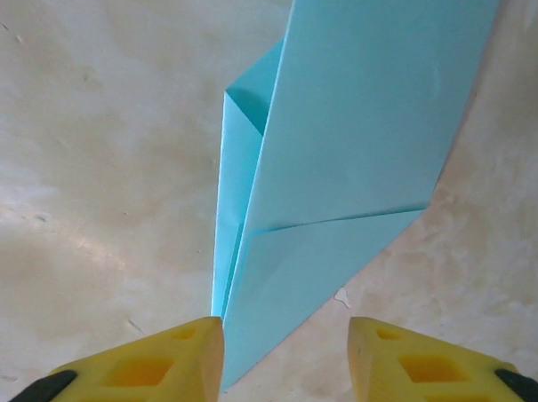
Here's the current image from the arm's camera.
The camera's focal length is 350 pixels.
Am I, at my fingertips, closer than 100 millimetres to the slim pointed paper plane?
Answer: Yes.
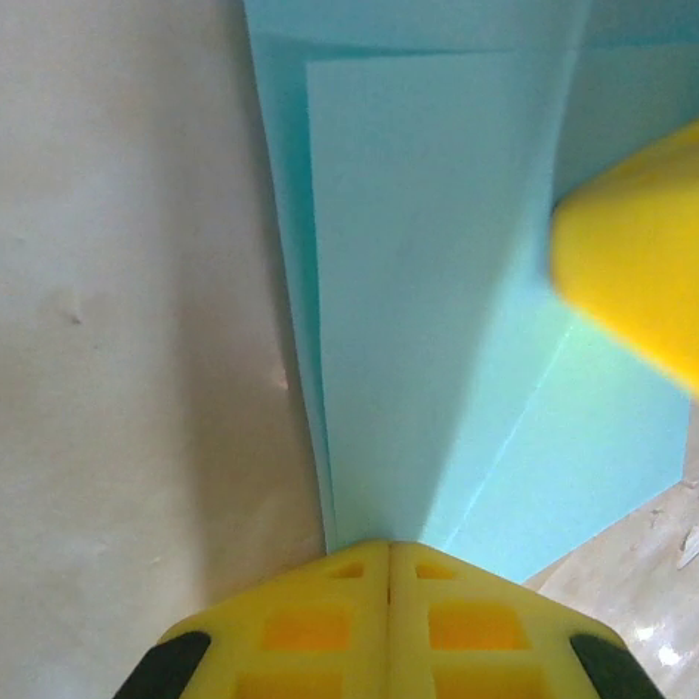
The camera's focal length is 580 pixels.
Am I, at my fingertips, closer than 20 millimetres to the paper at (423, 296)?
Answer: No.
